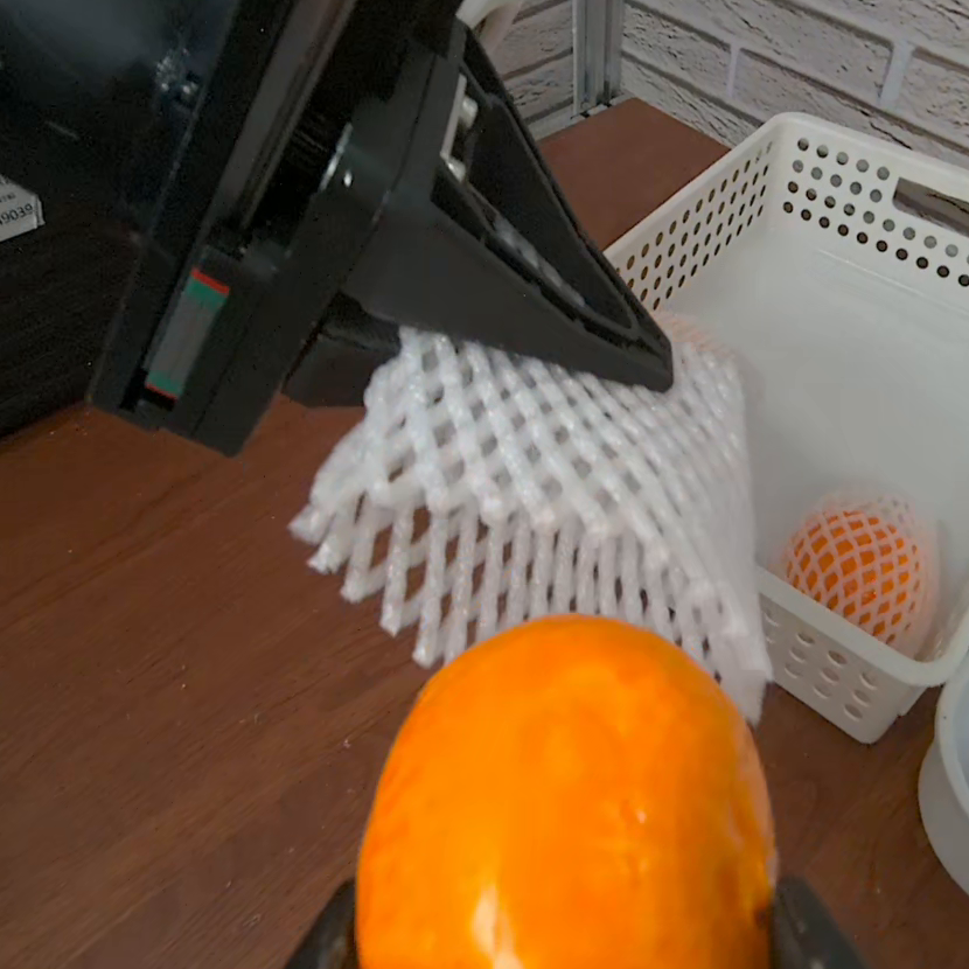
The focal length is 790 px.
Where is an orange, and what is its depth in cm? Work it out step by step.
Pixel: (565, 854)
Endpoints: (358, 900), (768, 908)
Size in pixels = sqrt((768 - 358)^2 + (908 - 900)^2) = 410 px
Actual size: about 4.4 cm
Distance = focal length * actual size / size in pixels = 790 * 4.4 / 410 = 8.5 cm
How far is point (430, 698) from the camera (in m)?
0.094
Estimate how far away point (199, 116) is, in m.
0.115
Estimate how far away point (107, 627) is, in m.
0.396
